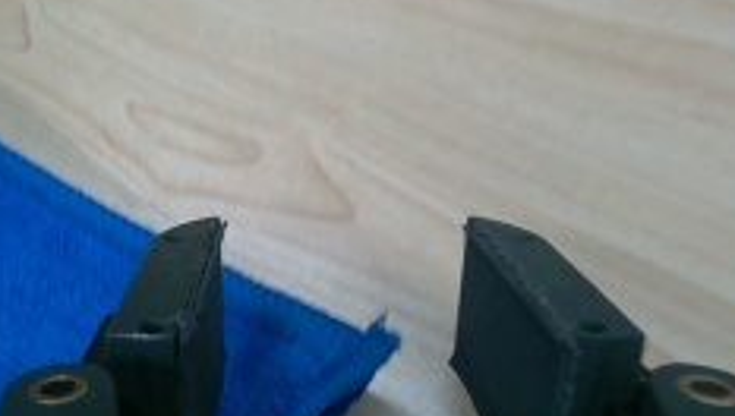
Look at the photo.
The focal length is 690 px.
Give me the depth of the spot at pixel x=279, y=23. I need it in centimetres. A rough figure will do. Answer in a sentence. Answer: Measured from the camera, the spot at pixel x=279, y=23 is 17 centimetres away.
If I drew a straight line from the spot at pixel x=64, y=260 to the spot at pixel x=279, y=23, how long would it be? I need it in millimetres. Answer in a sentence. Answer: Measured point to point, the spot at pixel x=64, y=260 and the spot at pixel x=279, y=23 are 78 millimetres apart.
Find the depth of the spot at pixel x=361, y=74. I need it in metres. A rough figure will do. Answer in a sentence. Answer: The spot at pixel x=361, y=74 lies at roughly 0.16 metres from the camera.
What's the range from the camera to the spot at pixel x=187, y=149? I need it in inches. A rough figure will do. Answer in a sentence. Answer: From the viewpoint of this photo, the spot at pixel x=187, y=149 is 6 inches away.
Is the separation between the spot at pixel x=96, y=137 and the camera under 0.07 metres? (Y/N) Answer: N
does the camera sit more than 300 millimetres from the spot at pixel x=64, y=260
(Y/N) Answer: N
